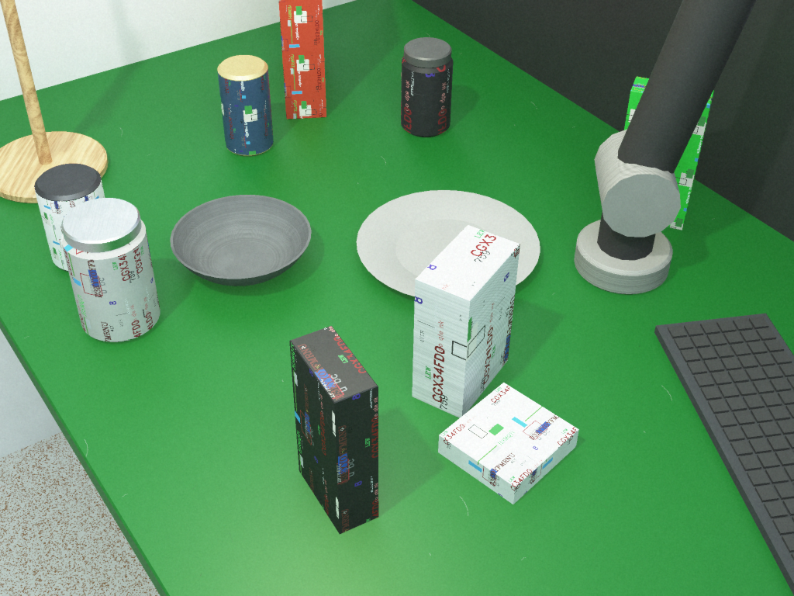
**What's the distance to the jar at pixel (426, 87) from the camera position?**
about 1.44 m

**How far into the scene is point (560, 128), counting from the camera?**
about 1.52 m

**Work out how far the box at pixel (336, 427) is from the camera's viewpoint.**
about 0.89 m

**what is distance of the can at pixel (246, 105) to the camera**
about 1.40 m

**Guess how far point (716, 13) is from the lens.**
about 1.04 m

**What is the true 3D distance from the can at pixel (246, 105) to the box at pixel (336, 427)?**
about 0.65 m

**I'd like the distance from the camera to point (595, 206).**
about 1.38 m

